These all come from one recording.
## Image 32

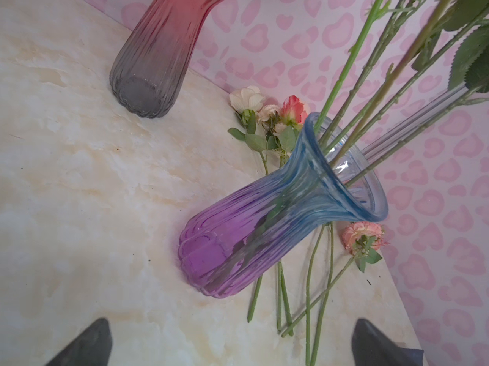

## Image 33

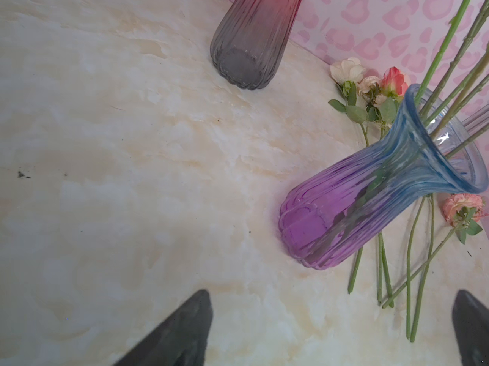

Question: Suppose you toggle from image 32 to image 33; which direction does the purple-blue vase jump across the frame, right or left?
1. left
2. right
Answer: 2.

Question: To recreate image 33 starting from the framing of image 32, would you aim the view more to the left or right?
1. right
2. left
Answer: 2.

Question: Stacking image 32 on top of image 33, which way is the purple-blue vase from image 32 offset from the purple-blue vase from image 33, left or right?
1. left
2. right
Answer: 1.

